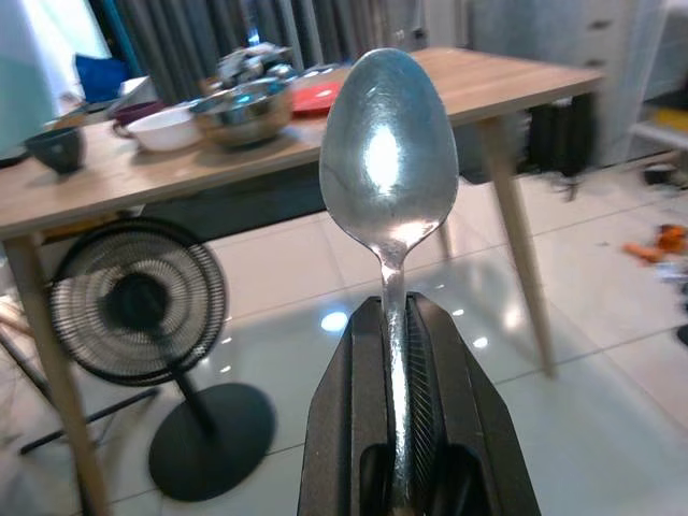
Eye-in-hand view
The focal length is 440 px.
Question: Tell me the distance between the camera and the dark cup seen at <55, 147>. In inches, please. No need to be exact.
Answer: 28in

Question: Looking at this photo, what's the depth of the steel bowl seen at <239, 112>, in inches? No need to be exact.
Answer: 24in

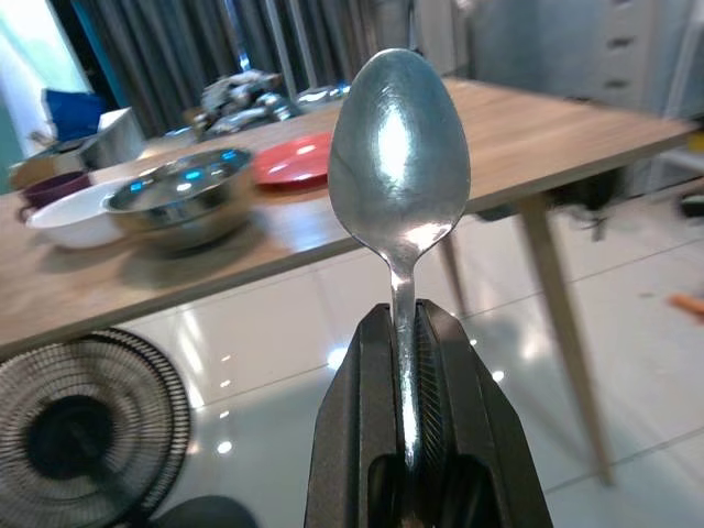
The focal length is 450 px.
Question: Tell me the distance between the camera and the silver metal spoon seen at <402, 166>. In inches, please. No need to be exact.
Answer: 5in

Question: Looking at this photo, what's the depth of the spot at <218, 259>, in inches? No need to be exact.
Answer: 18in

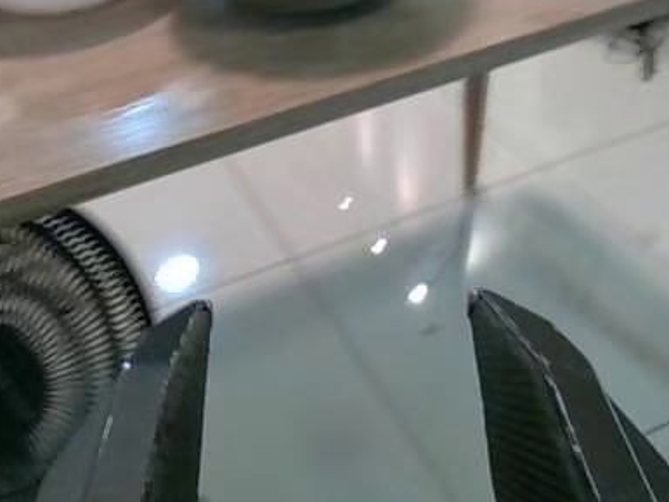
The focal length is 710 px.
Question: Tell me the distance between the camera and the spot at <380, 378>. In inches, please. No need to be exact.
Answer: 40in

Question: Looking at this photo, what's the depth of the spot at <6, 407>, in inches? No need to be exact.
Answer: 20in

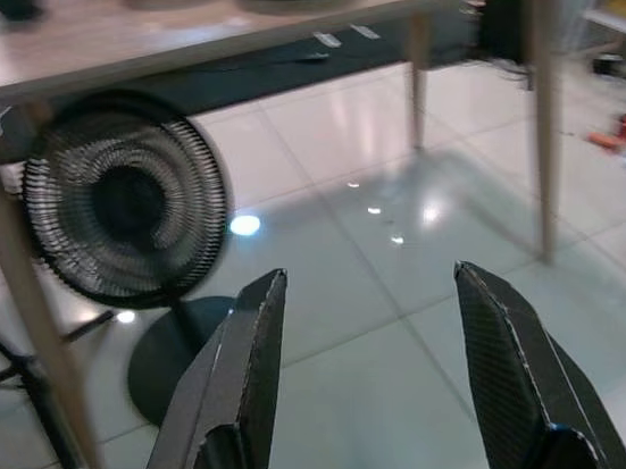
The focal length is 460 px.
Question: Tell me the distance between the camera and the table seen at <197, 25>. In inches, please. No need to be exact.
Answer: 19in

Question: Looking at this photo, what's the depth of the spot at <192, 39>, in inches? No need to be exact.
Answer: 18in

